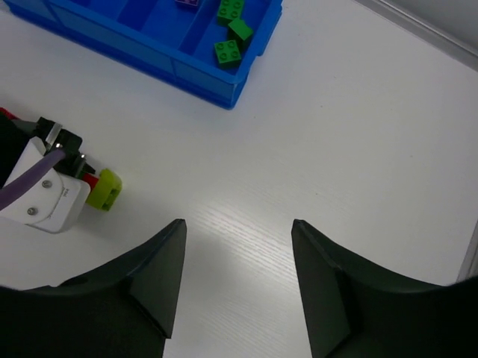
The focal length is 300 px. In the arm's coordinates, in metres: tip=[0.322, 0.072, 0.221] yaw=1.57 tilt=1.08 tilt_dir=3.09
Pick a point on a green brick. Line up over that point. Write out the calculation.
Green brick: at (228, 52)
Spot straight below the gripper: (222, 239)
Error right in the picture: about 0.004 m
Error up in the picture: about 0.251 m
Picture right, in the arm's axes = (cos(yaw), sin(yaw)) = (cos(1.57), sin(1.57)) = (0.001, 1.000)
Picture up, in the arm's axes = (-sin(yaw), cos(yaw)) = (-1.000, 0.001)
Move = error right * picture right + error up * picture up = 0.004 * (0.001, 1.000) + 0.251 * (-1.000, 0.001) = (-0.251, 0.004) m
Target = tip + move = (0.322, 0.072) + (-0.251, 0.004) = (0.071, 0.076) m
Length of the move = sqrt((-0.251)^2 + 0.004^2) = 0.251 m
Lined up already (within 0.02 m)? 0.251 >= 0.02, so no
